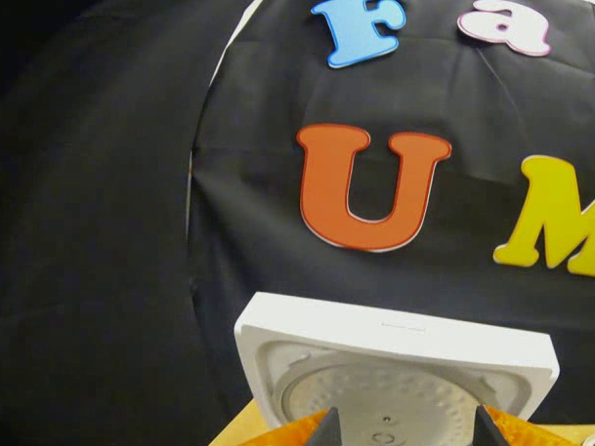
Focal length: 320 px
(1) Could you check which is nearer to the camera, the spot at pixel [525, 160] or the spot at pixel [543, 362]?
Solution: The spot at pixel [543, 362]
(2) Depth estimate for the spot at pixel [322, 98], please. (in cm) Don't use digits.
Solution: Sixty-three centimetres
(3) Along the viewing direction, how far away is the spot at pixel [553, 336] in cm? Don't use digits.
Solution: Fifty centimetres
